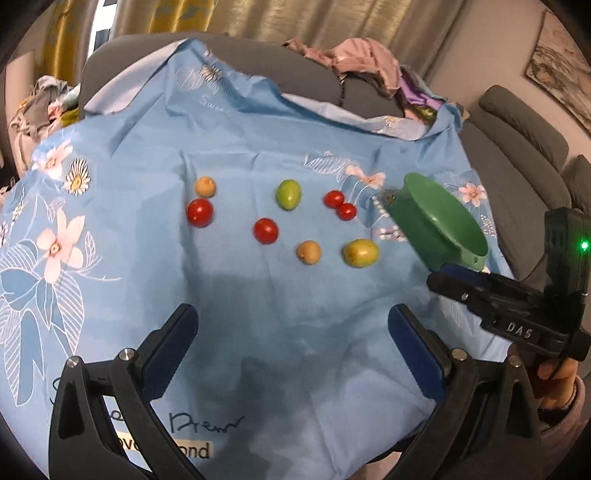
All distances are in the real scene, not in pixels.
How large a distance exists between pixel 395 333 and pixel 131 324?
19.1 centimetres

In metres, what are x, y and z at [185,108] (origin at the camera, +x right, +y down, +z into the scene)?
(-0.232, -0.278, 0.383)

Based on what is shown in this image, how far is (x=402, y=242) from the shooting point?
287mm

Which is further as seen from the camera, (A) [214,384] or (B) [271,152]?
(B) [271,152]

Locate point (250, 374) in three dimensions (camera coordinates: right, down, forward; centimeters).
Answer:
(-3.0, 8.9, 13.1)

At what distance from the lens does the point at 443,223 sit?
0.414 m

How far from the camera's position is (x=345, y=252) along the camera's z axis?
267 millimetres

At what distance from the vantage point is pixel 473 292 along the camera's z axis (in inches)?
5.20

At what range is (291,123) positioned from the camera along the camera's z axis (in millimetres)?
534

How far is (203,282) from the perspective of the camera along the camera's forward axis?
19.5cm

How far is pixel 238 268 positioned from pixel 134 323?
0.115 metres

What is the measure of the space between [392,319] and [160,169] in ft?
0.916

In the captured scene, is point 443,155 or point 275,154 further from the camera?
point 443,155

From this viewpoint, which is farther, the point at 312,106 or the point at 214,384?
the point at 312,106

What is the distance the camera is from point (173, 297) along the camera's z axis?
0.156 m

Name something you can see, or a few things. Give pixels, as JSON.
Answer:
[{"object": "green bowl", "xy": [440, 225]}]

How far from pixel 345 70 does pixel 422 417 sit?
80.3 cm

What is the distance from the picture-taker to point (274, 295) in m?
0.214
